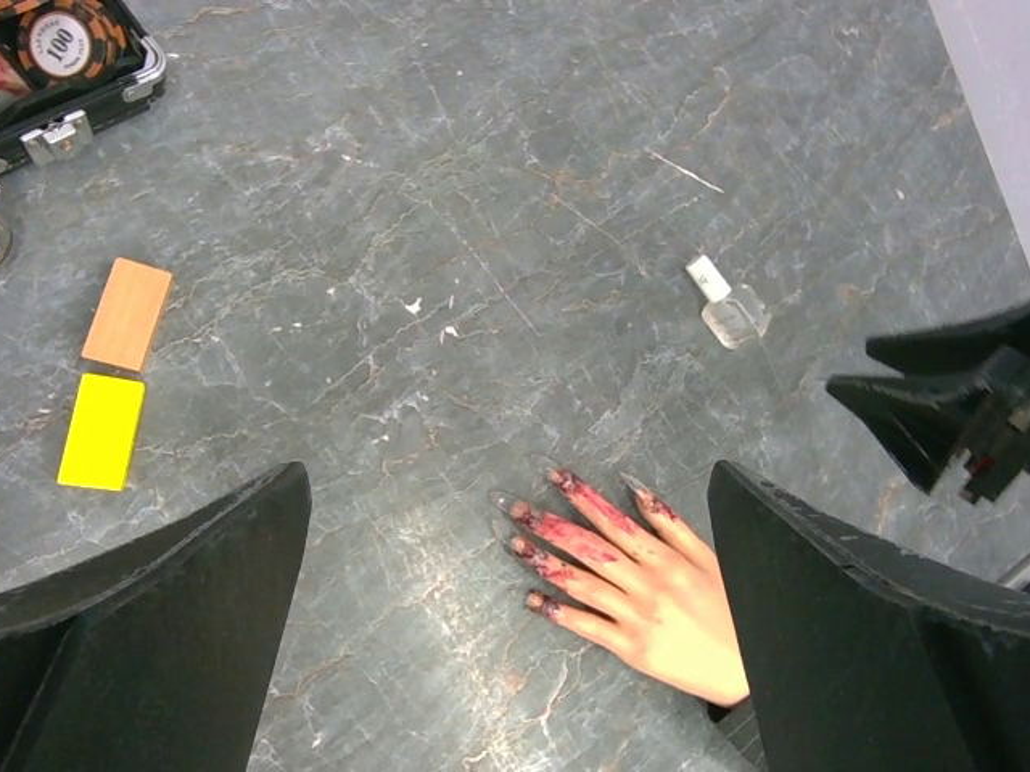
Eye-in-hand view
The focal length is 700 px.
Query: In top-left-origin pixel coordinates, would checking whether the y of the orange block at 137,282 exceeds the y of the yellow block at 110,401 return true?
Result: no
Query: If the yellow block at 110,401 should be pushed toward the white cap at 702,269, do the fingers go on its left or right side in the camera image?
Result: left
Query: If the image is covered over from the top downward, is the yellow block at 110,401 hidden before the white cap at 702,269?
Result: no
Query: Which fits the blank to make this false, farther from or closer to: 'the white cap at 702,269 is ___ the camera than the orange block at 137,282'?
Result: closer to
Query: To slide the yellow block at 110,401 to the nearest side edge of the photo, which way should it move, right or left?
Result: left
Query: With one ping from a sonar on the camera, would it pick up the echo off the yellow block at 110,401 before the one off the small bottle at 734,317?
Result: yes
